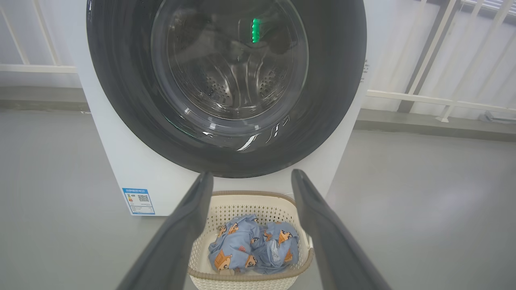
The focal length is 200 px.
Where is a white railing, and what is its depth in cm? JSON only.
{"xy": [58, 69], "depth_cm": 116.5}
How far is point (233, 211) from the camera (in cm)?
59.0
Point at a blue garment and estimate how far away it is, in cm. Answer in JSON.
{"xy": [276, 254], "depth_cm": 45.8}
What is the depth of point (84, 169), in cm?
79.0
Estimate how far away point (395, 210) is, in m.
0.764
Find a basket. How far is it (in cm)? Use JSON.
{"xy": [234, 204], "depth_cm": 57.9}
